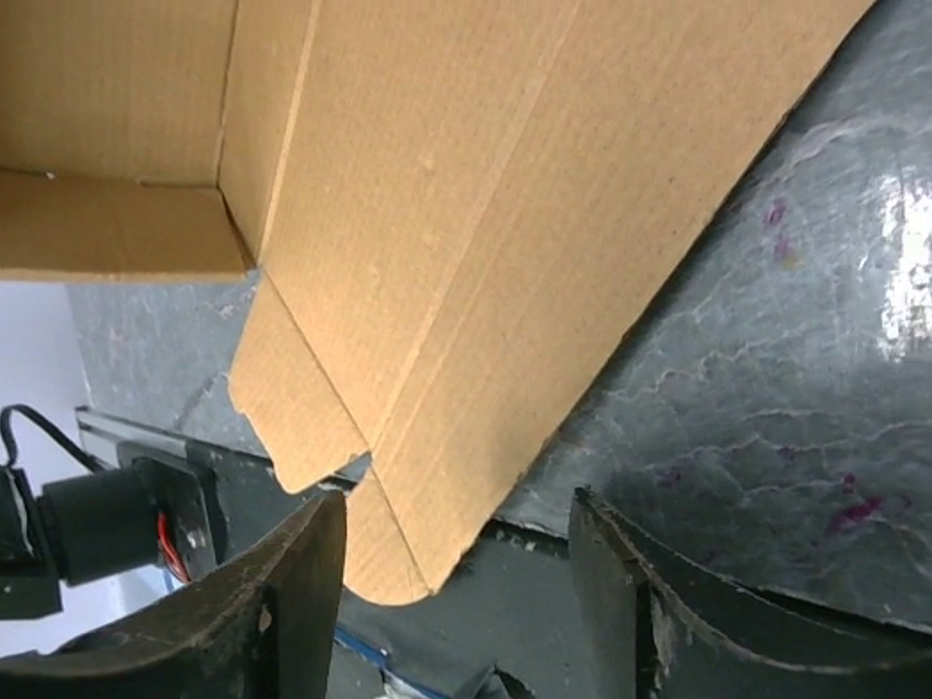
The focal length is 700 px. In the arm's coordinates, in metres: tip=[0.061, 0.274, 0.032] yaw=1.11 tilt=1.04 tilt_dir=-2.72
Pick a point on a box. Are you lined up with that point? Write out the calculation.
Box: at (461, 185)
Spot straight below the gripper: (538, 486)
Gap right in the picture ~ -0.025 m
Gap up in the picture ~ 0.068 m
Picture right, in the arm's axes = (cos(yaw), sin(yaw)) = (cos(1.11), sin(1.11)) = (0.445, 0.896)
Picture up, in the arm's axes = (-sin(yaw), cos(yaw)) = (-0.896, 0.445)
Move = gap right * picture right + gap up * picture up = -0.025 * (0.445, 0.896) + 0.068 * (-0.896, 0.445) = (-0.072, 0.008) m
New position = tip + move = (0.061, 0.274) + (-0.072, 0.008) = (-0.011, 0.282) m
Length of the move = sqrt((-0.072)**2 + 0.008**2) = 0.072 m
Lined up (within 0.02 m)? 0.072 >= 0.02, so no
